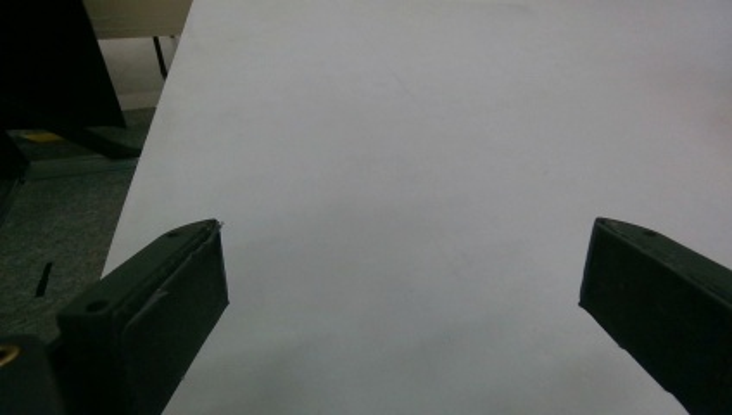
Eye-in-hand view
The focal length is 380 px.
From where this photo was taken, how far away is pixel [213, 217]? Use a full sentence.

Pixel [213, 217] has a depth from the camera of 0.165m.

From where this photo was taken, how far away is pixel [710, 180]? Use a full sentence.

Pixel [710, 180] has a depth from the camera of 0.205m.

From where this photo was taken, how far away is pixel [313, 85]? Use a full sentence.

Pixel [313, 85] has a depth from the camera of 0.246m.

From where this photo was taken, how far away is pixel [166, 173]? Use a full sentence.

Pixel [166, 173] has a depth from the camera of 0.181m.

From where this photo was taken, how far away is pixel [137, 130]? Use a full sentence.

Pixel [137, 130] has a depth from the camera of 1.205m.

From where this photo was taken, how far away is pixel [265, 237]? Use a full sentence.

Pixel [265, 237] has a depth from the camera of 0.159m.

